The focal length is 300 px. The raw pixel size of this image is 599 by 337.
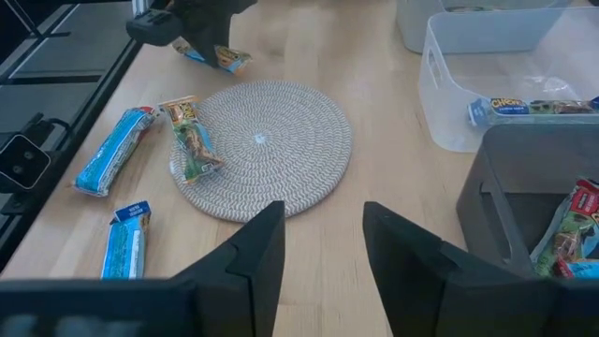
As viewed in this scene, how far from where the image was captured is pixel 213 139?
33.6cm

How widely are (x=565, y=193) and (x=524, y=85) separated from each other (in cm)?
15.9

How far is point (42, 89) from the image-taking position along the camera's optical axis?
0.420m

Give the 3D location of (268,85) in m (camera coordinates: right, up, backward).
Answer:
(-0.038, 0.106, -0.387)

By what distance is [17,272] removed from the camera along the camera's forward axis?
259 millimetres

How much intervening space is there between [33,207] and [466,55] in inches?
21.18

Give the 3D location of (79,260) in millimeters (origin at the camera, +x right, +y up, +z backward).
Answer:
(-191, -80, -263)

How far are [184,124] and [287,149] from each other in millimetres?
111

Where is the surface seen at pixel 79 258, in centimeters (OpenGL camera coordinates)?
(-19.2, -7.9, -26.4)

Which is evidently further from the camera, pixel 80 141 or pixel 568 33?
pixel 568 33

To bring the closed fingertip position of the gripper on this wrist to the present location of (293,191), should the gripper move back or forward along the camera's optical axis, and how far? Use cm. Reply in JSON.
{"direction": "forward", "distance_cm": 17.9}

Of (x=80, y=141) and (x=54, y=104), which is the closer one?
(x=80, y=141)

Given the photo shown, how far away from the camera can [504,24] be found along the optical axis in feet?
1.201

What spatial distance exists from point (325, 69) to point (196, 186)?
0.234 meters

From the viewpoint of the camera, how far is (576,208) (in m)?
0.237

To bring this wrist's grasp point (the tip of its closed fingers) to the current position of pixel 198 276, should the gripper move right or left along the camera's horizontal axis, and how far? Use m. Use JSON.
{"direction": "left", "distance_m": 0.030}

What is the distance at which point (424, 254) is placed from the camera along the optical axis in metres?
0.067

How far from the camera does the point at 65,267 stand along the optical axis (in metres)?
0.260

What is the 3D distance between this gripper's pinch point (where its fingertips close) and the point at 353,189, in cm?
18.8

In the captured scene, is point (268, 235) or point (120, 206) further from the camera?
point (120, 206)

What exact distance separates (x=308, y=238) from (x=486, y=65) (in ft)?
1.096

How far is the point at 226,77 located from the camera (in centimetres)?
41.4

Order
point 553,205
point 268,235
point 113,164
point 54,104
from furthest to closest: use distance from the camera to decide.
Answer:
point 54,104 → point 113,164 → point 553,205 → point 268,235

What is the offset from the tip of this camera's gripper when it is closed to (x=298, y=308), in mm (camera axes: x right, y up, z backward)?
(-11, -87, -121)

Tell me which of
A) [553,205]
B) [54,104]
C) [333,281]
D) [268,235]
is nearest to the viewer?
[268,235]

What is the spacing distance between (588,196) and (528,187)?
0.040 metres

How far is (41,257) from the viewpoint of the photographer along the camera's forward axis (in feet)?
0.872
